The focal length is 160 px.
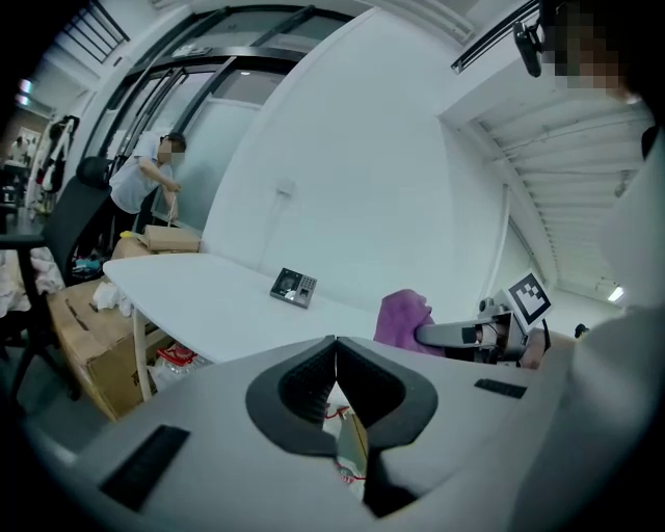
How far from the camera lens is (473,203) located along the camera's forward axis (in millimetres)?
1079

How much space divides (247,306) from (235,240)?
20.82 inches

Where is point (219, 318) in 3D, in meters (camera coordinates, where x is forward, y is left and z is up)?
(0.328, 0.280, -0.133)

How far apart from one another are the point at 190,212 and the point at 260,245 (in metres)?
0.877

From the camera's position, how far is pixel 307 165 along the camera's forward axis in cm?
80.7

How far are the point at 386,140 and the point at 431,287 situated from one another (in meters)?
1.098

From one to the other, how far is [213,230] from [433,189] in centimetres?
147.4

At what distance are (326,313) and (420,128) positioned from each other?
1.454 metres

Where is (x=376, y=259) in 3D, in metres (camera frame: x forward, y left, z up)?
(0.950, -0.270, 0.034)

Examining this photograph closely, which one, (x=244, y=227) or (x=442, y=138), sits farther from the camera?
(x=442, y=138)

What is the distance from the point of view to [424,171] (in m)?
0.935

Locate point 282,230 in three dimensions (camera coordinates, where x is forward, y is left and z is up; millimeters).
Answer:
(842, 285, 193)

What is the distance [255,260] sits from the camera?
836mm

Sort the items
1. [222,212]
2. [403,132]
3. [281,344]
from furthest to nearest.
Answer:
[403,132] → [222,212] → [281,344]

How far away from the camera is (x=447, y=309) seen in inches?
45.56

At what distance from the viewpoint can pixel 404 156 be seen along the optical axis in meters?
0.892

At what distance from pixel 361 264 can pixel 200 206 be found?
4.466 ft

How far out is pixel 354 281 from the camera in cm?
94.2

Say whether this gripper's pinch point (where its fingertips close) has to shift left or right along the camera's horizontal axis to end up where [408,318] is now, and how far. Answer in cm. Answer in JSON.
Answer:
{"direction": "right", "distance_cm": 9.5}

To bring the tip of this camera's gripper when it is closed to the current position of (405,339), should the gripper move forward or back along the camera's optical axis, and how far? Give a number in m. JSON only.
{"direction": "forward", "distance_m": 0.080}

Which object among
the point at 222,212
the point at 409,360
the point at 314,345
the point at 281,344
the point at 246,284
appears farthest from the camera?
the point at 222,212

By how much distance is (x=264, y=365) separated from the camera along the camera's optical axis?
0.206 ft

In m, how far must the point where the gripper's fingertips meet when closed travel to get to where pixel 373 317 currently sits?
0.757

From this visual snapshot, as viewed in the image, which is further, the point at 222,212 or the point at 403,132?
the point at 403,132

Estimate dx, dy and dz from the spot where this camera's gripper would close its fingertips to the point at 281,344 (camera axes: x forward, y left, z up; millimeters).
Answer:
(231, 132, -138)

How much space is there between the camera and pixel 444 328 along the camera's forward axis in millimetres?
169

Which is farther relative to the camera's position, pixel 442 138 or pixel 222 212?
pixel 442 138
